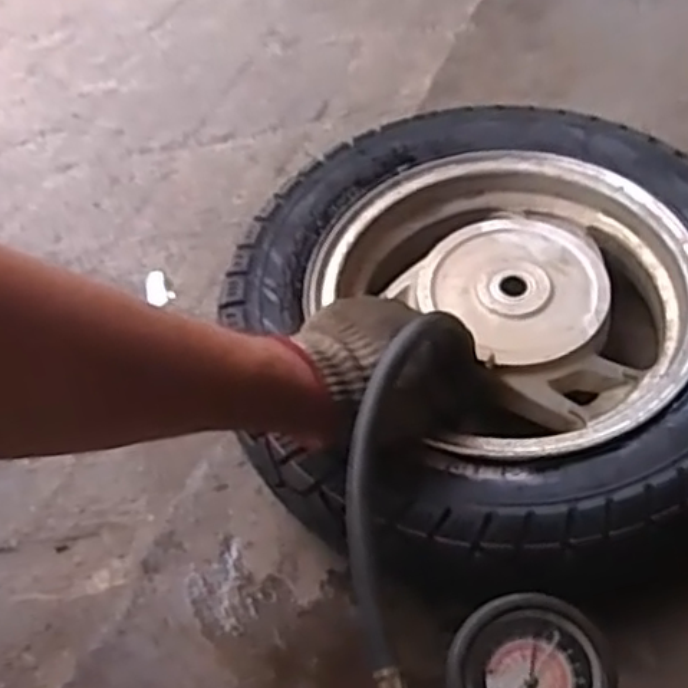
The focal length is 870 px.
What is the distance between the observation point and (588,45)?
3.128 ft

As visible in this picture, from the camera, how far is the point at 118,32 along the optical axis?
3.927 ft

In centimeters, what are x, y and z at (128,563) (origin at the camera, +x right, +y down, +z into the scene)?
(-15.0, 15.9, 64.1)

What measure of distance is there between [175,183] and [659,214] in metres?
0.481

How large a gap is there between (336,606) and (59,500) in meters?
0.242

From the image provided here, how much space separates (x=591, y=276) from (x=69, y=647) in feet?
1.441

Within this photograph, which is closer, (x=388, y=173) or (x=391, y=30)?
(x=388, y=173)

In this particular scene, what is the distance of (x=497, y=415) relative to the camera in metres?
0.608

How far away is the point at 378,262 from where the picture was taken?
697 mm

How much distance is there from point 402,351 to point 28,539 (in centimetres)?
37.3

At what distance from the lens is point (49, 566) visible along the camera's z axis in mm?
661

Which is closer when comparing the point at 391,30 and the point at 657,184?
the point at 657,184

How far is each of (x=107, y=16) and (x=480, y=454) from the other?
0.909 meters

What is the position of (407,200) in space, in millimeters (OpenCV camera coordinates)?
(53, -106, 714)

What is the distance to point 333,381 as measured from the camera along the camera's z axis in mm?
507

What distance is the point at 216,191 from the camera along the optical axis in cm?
90.0

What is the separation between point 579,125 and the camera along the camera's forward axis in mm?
731

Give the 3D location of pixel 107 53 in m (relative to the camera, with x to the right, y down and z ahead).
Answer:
(-0.254, -0.314, 1.158)

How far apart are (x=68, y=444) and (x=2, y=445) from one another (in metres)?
0.035

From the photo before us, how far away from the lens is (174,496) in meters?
0.668
